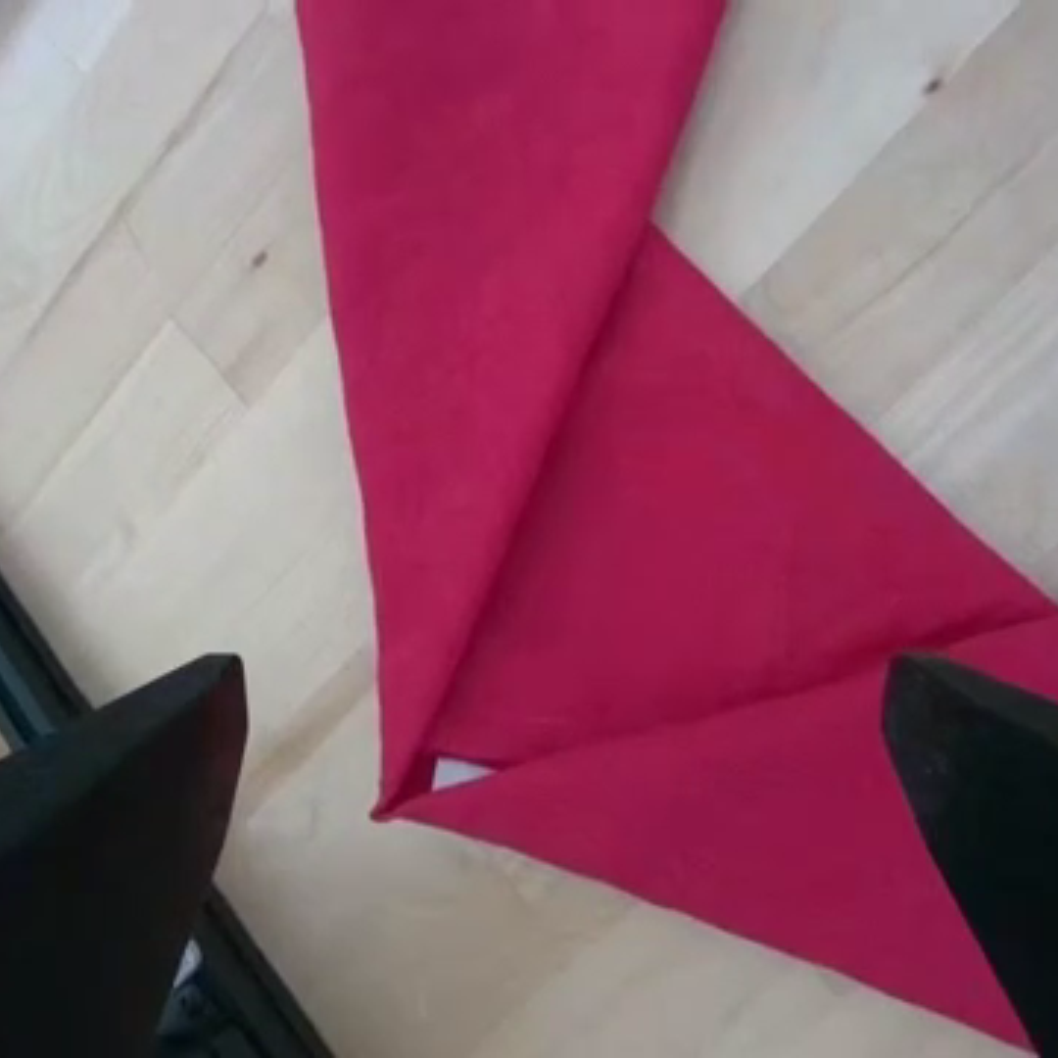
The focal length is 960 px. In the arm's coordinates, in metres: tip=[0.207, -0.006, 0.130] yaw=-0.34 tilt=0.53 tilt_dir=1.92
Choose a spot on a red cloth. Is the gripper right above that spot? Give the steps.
Red cloth: pixel (665, 556)
Going straight down, the gripper lands at: (724, 640)
Offset right in the picture: about -0.014 m
Offset up in the picture: about 0.022 m
Picture right, in the arm's axes = (cos(yaw), sin(yaw)) = (cos(-0.34), sin(-0.34)) = (0.943, -0.333)
Picture up, in the arm's axes = (-sin(yaw), cos(yaw)) = (0.333, 0.943)
Move = offset right * picture right + offset up * picture up = -0.014 * (0.943, -0.333) + 0.022 * (0.333, 0.943) = (-0.006, 0.025) m
Target = tip + move = (0.207, -0.006) + (-0.006, 0.025) = (0.201, 0.019) m
Distance to move = sqrt((-0.006)^2 + 0.025^2) = 0.026 m
Lined up (within 0.02 m)? 0.026 >= 0.02, so no
